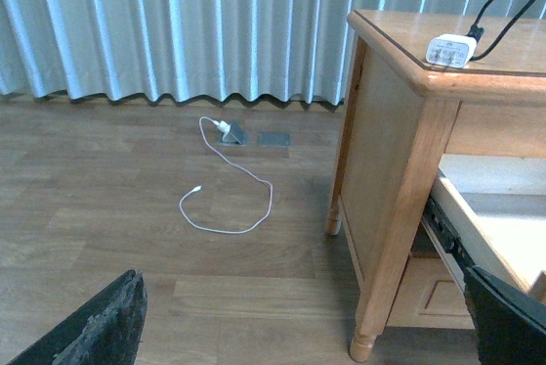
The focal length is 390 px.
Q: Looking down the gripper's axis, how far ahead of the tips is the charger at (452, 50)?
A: about 32.3 cm
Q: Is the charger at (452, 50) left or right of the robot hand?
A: right
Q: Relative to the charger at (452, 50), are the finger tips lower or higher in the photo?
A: lower
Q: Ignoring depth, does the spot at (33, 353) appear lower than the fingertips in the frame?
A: yes
